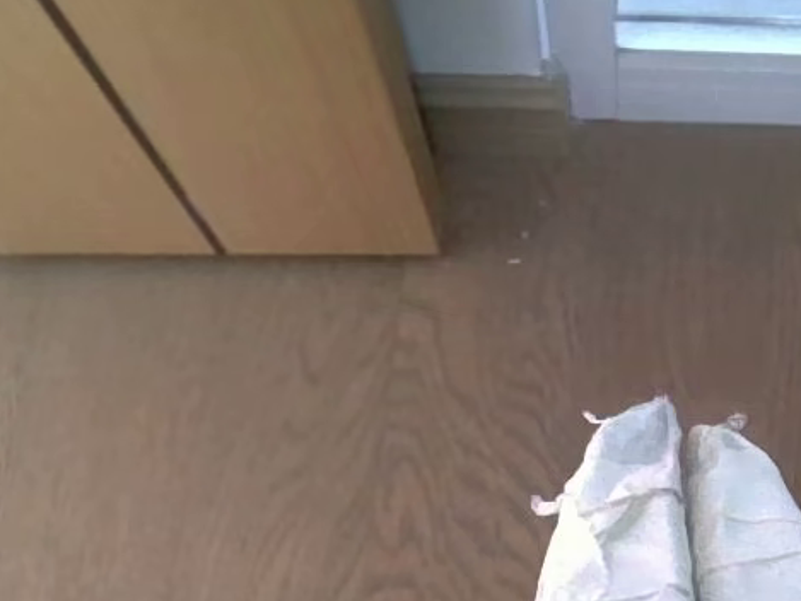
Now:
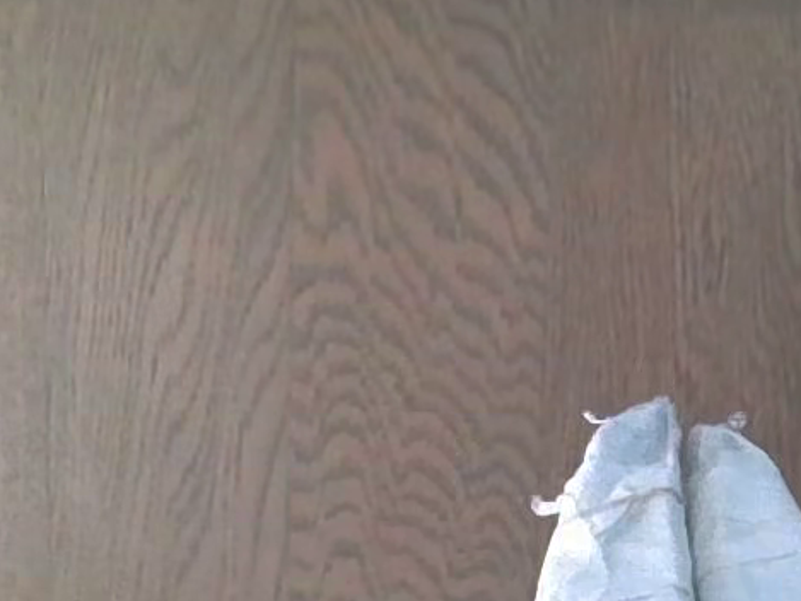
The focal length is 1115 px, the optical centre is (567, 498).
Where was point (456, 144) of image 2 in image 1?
[500, 487]
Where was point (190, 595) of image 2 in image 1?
out of view
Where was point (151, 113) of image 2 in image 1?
[273, 462]
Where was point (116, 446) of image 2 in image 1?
out of view
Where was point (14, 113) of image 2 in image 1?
[171, 460]
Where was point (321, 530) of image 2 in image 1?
out of view
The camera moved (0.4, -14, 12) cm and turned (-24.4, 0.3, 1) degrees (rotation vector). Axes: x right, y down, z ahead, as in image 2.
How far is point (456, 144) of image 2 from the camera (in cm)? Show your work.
In image 1: (500, 487)
Lens distortion: small
Without the rotation = (500, 487) rotated by (24.4, -0.3, -1) degrees = (482, -20)
Disparity in y = -20 − 144 = -164 px
Pixels from centre = -20 − 498 = -518 px
Depth = (focal length × move down − pixels from centre × move ahead) / disparity = (1115 × (-14) − (-518) × 12) / (-164) = (-15610 − (-6216)) / (-164) = -9394 / (-164) = 57.3 cm
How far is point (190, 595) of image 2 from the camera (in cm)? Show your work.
In image 1: out of view, so can't triangulate
Depth by eye ≈ 61.7 cm
